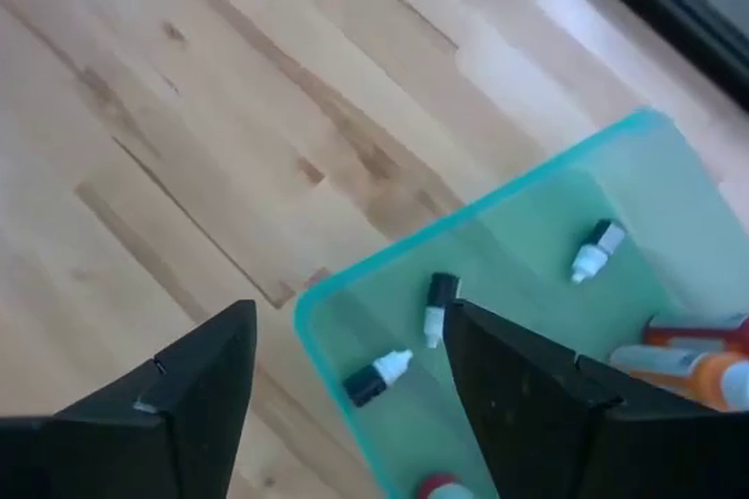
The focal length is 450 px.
Query: Would you say the white-capped vial near [601, 244] is less than 20 centimetres from the gripper's fingertips? Return a boolean.
Result: False
Query: Which direction, left or right, aligns the end effector with the teal tray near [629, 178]?
Result: Right
Query: In gripper coordinates, how is the red bottle near [730, 333] offset from the fingertips?
Result: Right: 21.8 centimetres, down: 7.6 centimetres and forward: 11.9 centimetres
Query: Along the tool's pointing axis, how far past the tip is the teal tray?
Result: Approx. 23.3 centimetres
